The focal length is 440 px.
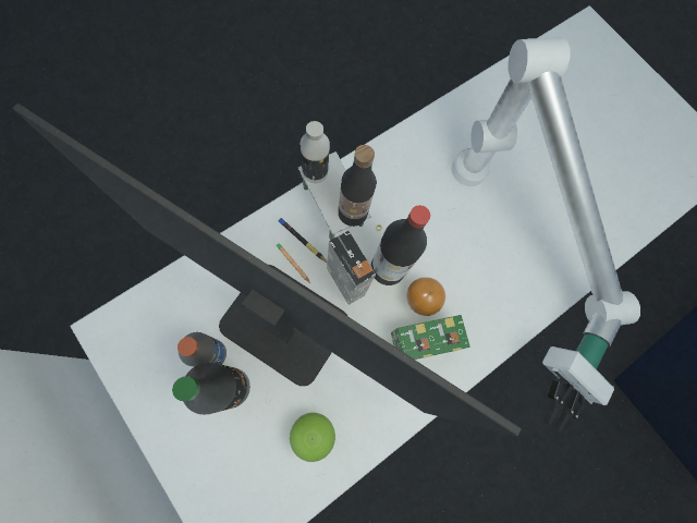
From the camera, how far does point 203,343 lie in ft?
2.378

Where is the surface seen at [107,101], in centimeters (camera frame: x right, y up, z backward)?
(-98.0, 64.8, -178.1)

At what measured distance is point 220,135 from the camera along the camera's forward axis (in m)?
1.775

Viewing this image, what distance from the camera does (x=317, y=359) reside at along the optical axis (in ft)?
2.810

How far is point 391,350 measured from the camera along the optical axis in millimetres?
414

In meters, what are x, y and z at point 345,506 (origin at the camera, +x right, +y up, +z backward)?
(-0.009, -0.802, -1.439)

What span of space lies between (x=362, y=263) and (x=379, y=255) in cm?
7.2

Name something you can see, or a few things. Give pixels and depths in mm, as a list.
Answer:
- bottle (211,388): 619 mm
- box (431,338): 816 mm

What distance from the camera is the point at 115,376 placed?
832mm

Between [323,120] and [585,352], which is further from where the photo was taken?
[323,120]

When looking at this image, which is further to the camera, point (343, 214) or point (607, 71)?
point (607, 71)

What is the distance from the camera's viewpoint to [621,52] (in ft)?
3.697

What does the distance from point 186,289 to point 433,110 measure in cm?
69.0

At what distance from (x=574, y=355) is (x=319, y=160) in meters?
0.562

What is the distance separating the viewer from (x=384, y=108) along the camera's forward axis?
186.2 cm

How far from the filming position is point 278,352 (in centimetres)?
85.5

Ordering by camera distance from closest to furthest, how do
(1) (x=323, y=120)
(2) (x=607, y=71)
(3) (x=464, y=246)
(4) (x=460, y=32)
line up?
(3) (x=464, y=246) → (2) (x=607, y=71) → (1) (x=323, y=120) → (4) (x=460, y=32)

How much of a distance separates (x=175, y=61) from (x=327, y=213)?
1413mm
